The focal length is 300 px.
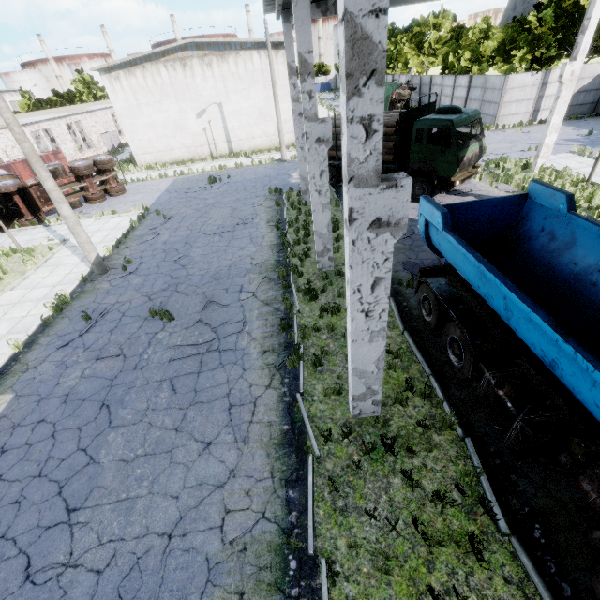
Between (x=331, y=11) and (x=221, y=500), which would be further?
(x=331, y=11)

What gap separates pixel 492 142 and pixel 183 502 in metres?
28.8

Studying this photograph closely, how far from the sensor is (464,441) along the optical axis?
577 cm

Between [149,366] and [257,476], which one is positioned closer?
[257,476]

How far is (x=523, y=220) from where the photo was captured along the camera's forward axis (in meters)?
7.52

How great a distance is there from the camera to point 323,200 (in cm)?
961

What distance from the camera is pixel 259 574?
4.60 m

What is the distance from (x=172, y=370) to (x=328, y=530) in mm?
5376

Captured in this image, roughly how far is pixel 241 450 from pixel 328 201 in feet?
24.5

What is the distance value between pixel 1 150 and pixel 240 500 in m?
41.2

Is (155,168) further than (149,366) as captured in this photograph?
Yes

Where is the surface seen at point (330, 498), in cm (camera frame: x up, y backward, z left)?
(-350, -529, -54)

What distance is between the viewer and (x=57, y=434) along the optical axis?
22.8ft

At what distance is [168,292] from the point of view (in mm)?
11297

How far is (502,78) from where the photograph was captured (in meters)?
24.4

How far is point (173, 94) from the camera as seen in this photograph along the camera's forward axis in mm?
26688

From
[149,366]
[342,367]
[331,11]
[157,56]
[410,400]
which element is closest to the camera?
[410,400]

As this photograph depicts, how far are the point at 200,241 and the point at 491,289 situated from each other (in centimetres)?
1273

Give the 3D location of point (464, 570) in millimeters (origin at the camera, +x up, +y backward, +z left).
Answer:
(-3937, -4367, -2395)

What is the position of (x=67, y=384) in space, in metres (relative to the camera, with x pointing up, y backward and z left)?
(-2.31, -8.16, 6.31)

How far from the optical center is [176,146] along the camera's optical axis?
2917 centimetres

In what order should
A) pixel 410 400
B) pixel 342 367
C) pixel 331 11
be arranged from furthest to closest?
1. pixel 331 11
2. pixel 342 367
3. pixel 410 400

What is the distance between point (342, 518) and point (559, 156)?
2383cm
